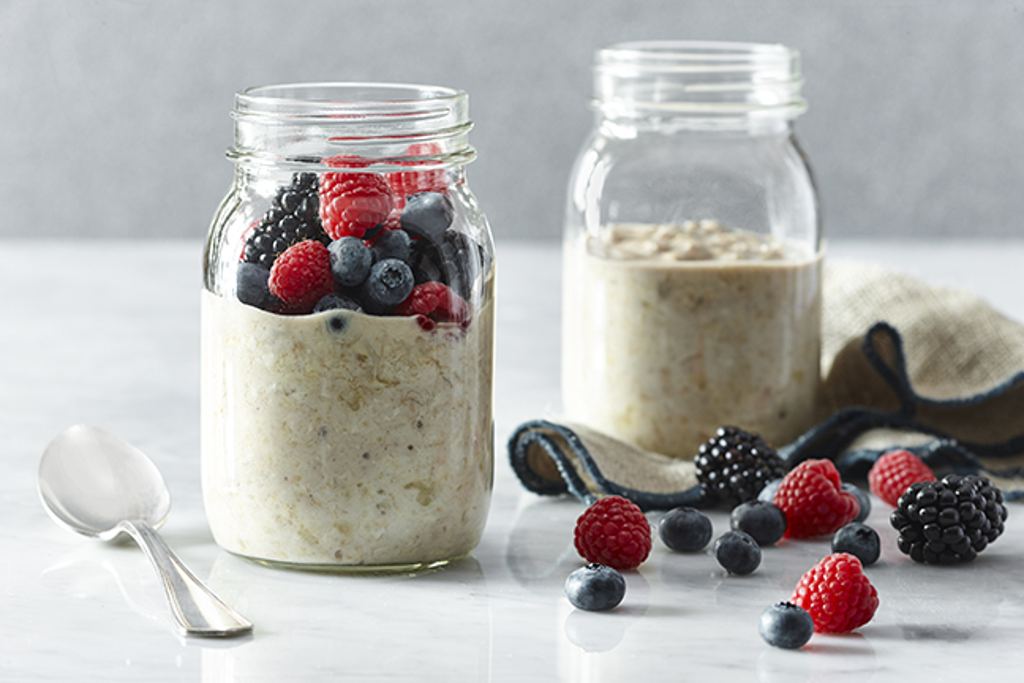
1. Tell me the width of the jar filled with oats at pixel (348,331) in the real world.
Approximately 0.072 m.
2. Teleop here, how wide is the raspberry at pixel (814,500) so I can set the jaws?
Approximately 0.021 m.
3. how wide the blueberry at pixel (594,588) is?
Approximately 0.014 m.
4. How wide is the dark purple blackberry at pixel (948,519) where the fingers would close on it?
Approximately 0.022 m.
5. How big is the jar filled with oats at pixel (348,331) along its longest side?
Approximately 0.122 m.
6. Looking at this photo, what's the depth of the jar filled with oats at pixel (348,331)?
Approximately 0.476 m.
